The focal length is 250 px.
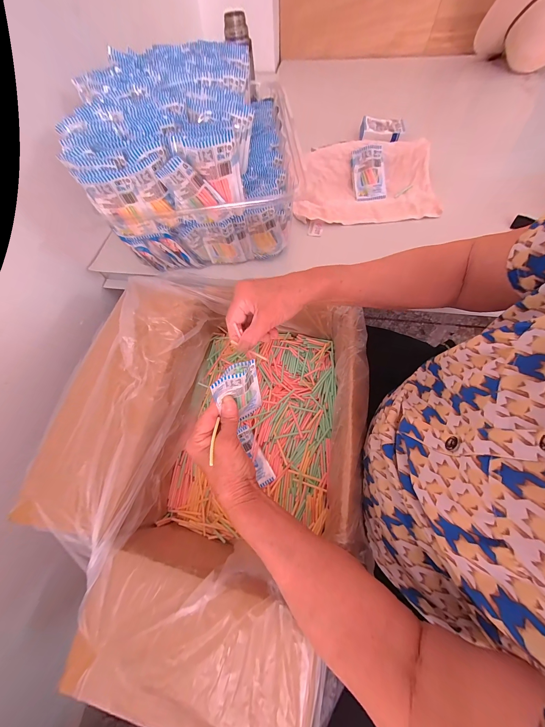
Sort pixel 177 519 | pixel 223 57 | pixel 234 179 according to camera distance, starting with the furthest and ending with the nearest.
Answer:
1. pixel 223 57
2. pixel 177 519
3. pixel 234 179

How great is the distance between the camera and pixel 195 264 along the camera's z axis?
0.487 metres

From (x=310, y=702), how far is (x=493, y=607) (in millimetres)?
189

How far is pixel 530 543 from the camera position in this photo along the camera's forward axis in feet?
0.513

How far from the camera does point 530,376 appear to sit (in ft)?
0.651

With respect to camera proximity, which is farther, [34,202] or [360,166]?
[360,166]

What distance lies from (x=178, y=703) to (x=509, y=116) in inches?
64.73

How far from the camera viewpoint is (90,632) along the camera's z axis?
249 millimetres

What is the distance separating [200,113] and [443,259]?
428 mm

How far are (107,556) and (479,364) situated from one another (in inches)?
17.03

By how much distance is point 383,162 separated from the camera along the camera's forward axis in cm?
55.4

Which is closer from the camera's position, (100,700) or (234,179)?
(100,700)

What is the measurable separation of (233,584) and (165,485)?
8.33 inches

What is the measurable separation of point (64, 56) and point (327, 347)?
991mm

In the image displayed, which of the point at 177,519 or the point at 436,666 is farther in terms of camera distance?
the point at 177,519

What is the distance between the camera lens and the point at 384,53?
3.222 feet

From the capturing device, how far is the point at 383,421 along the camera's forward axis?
30.4cm

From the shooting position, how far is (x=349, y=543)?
0.921 feet

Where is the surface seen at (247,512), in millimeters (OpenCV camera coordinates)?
(-26, 158, 269)

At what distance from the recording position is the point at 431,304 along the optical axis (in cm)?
32.4

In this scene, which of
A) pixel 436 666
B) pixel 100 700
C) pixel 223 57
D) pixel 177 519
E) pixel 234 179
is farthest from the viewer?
pixel 223 57

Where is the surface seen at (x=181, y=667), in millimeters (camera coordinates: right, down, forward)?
(-83, 277, 230)

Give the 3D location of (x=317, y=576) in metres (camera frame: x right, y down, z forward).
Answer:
(0.041, 0.195, 0.231)
